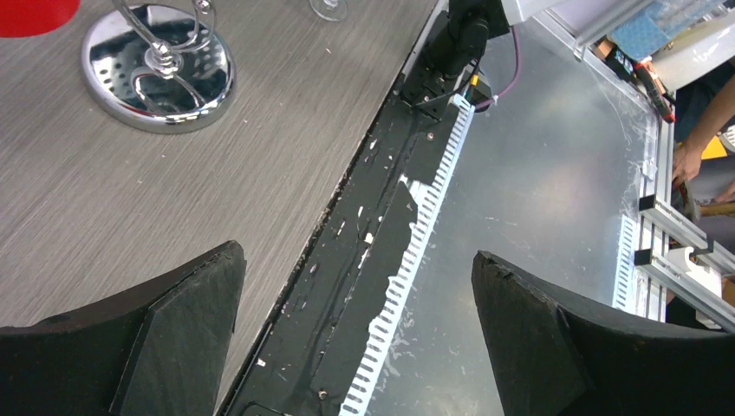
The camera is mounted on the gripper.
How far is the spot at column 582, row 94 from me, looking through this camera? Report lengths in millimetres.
706
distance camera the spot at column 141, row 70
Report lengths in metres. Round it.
0.38
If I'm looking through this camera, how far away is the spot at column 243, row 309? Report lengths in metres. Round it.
0.37
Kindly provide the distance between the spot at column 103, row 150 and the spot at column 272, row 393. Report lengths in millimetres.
288
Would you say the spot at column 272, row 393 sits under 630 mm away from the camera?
Yes
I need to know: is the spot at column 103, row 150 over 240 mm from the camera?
Yes
